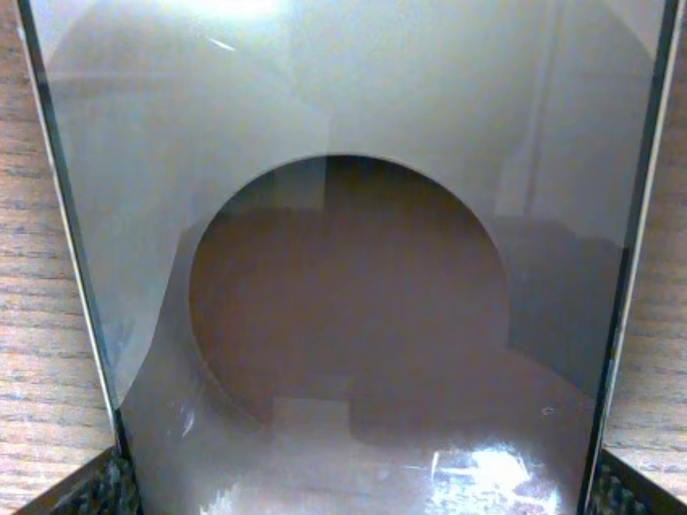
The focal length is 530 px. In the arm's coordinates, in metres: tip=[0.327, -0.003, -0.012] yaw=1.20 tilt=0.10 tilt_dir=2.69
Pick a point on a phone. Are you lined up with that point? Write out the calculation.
Phone: at (353, 168)
Going straight down, the gripper lands at: (367, 477)
Gap right in the picture: about -0.002 m
Gap up in the picture: about 0.055 m
Picture right, in the arm's axes = (cos(yaw), sin(yaw)) = (cos(1.20), sin(1.20)) = (0.362, 0.932)
Picture up, in the arm's axes = (-sin(yaw), cos(yaw)) = (-0.932, 0.362)
Move = gap right * picture right + gap up * picture up = -0.002 * (0.362, 0.932) + 0.055 * (-0.932, 0.362) = (-0.052, 0.018) m
Target = tip + move = (0.327, -0.003) + (-0.052, 0.018) = (0.275, 0.015) m
Distance to move = sqrt((-0.052)^2 + 0.018^2) = 0.055 m
Lined up (within 0.02 m)? 0.055 >= 0.02, so no
